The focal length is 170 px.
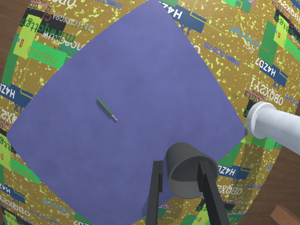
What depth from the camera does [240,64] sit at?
32.3 cm

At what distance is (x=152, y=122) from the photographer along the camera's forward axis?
32.7cm

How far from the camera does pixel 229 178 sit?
1.236 feet

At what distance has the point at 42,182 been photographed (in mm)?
332

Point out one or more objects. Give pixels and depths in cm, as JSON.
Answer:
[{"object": "cup", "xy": [186, 170], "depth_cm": 33.8}, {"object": "plug", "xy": [106, 108], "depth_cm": 30.8}]

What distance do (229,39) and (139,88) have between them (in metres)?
0.215

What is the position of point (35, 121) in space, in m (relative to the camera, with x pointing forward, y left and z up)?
(0.304, 0.241, -0.020)

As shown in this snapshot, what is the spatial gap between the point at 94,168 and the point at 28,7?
37.4 cm

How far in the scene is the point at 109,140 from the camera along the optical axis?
326 mm

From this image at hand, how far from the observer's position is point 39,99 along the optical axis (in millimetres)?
298

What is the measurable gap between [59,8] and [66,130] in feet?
0.799

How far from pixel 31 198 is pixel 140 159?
12.78 inches

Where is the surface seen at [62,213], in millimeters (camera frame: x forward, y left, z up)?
(352, 235, -257)

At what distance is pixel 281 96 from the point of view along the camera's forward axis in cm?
35.0

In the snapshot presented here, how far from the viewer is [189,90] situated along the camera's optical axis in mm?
322
